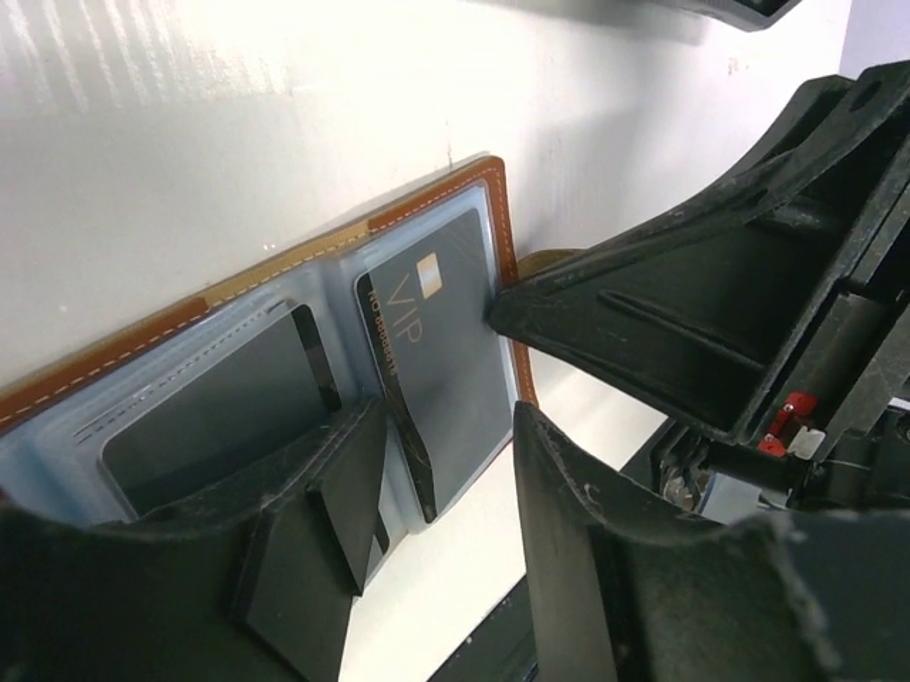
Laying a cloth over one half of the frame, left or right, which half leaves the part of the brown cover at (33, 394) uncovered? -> right
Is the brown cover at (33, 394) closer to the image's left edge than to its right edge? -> yes
